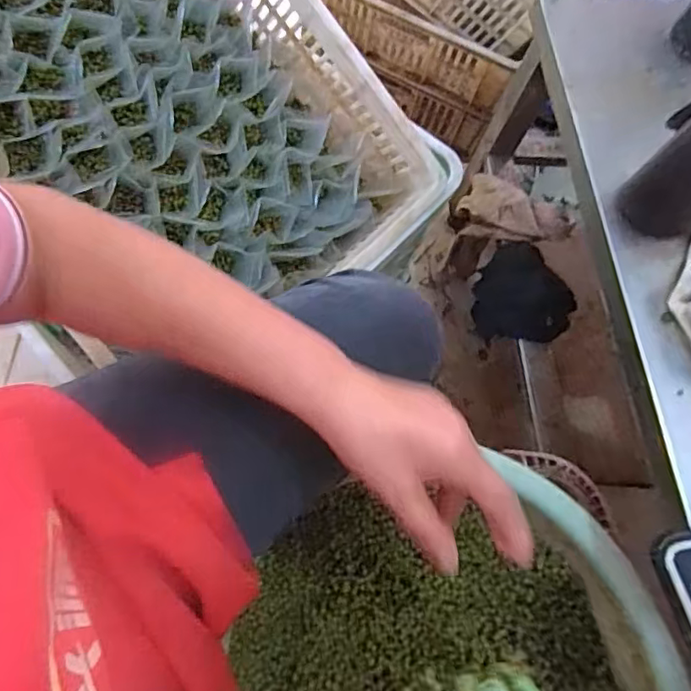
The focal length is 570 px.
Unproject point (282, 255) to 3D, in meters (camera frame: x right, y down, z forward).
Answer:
(-0.078, -0.110, 0.646)

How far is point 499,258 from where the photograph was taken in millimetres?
797

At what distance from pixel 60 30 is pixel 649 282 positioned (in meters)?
0.613

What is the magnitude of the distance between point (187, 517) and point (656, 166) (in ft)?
1.494

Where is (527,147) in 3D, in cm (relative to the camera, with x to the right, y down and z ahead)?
(25.3, -29.4, 82.3)

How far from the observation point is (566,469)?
1.892 feet

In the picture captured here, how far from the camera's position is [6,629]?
227 mm

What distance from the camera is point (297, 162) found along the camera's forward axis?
0.674 metres

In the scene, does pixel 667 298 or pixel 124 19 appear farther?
pixel 124 19

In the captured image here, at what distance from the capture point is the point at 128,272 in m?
0.323

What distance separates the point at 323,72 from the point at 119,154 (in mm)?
290

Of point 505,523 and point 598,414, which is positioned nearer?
point 505,523

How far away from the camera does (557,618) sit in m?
0.571

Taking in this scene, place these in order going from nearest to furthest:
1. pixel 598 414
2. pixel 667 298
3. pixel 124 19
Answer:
pixel 667 298 → pixel 124 19 → pixel 598 414

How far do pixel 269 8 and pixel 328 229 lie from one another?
0.295 meters

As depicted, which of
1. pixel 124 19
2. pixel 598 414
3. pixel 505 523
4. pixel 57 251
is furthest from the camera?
pixel 598 414

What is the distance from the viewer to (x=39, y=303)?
333mm

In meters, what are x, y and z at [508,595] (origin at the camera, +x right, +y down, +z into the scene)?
(0.131, 0.203, 0.568)

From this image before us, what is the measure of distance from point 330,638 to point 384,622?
48mm

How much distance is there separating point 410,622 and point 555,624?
4.83 inches

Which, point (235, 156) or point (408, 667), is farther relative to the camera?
point (235, 156)

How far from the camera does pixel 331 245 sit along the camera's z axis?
66.2cm

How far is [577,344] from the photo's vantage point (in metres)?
0.982
